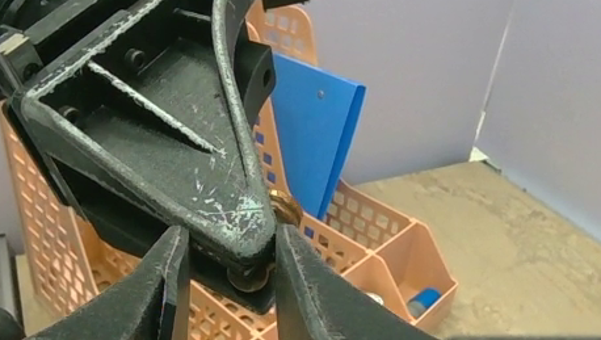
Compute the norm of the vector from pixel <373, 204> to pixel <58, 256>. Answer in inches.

13.5 inches or so.

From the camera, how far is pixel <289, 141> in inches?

25.4 inches from the camera.

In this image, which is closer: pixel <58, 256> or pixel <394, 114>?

Pixel <58, 256> is nearer the lens.

